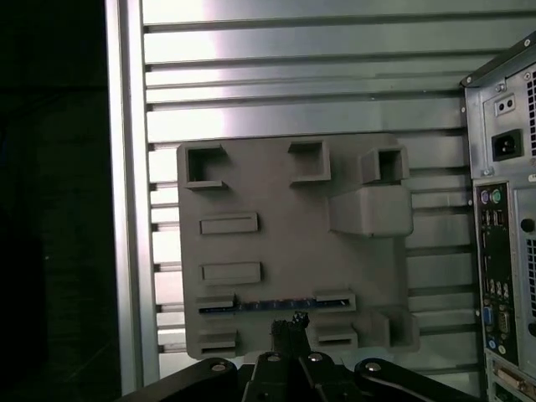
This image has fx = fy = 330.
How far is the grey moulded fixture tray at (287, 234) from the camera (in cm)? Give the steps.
Physical span ≈ 21.6 cm
Opposite edges: (182, 251), (403, 240)
Span in the image = √((403 − 182)² + (251 − 240)²) = 221 px
Distance from the camera = focal length × physical span ÷ span in the image = 330 × 21.6 ÷ 221 = 32.3 cm
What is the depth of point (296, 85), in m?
0.33
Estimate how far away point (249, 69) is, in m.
0.33
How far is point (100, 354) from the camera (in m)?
1.09
